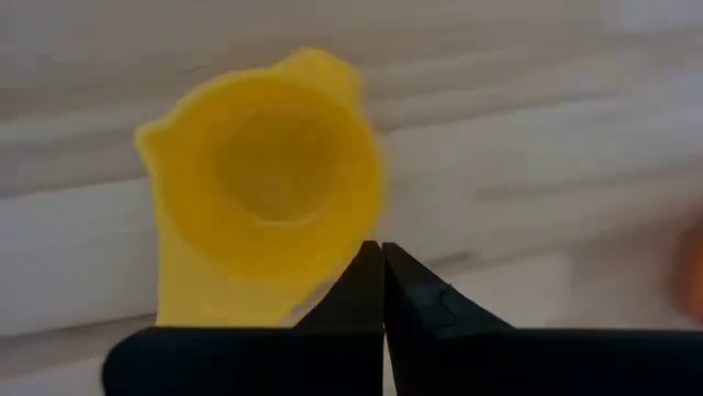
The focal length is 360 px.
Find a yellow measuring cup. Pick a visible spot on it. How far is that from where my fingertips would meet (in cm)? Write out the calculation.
Where the fingertips would meet: at (386, 264), depth: about 11.0 cm
Yellow measuring cup: at (259, 153), depth: about 13.8 cm
Ahead = object depth - fingertip depth = 13.8 - 11.0 = 2.8 cm
Right of the fingertips: about -4.6 cm
Down from the fingertips: about -3.8 cm
Straight-line distance = sqrt(ahead^2 + right^2 + down^2) = sqrt(2.8^2 + (-4.6)^2 + (-3.8)^2) = 6.6 cm
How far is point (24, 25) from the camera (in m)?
0.111
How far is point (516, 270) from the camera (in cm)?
17.6
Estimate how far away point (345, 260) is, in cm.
14.3
